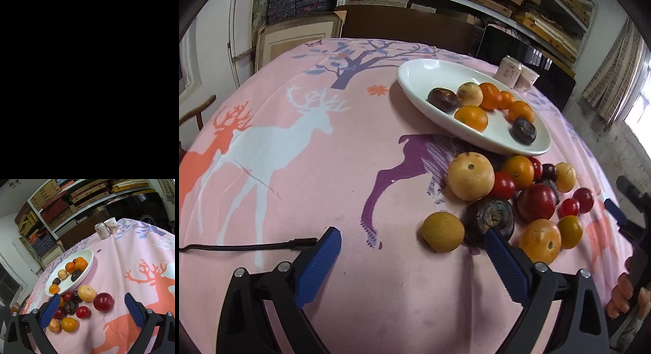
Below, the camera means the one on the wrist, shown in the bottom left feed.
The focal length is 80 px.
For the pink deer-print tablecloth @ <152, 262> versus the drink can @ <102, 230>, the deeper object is the drink can.
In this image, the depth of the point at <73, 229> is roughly 116.9 cm.
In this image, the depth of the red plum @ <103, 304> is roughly 13.6 cm.
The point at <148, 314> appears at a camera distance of 5.3 cm.
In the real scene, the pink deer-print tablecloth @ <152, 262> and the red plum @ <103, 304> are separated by 14.9 cm, point to point.
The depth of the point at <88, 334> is 12.4 cm.
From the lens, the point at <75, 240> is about 123.9 cm away.
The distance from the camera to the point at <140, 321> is 5.5 cm.
